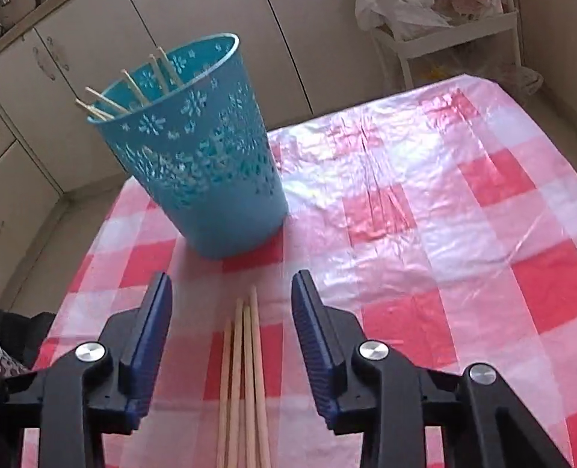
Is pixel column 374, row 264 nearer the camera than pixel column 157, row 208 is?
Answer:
Yes
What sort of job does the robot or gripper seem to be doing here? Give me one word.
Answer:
Tidying
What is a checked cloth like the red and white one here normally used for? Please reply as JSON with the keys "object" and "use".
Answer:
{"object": "checked cloth", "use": "covering and protecting a table"}
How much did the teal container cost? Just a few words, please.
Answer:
Can't tell from the photo.
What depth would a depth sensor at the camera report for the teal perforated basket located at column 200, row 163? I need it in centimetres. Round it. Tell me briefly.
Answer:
Estimated at 24 centimeters.
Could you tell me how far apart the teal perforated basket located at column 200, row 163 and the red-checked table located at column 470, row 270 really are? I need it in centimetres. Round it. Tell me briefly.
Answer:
The distance is about 20 centimeters.
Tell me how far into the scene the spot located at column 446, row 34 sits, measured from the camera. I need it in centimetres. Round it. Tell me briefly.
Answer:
68 centimeters from the camera.
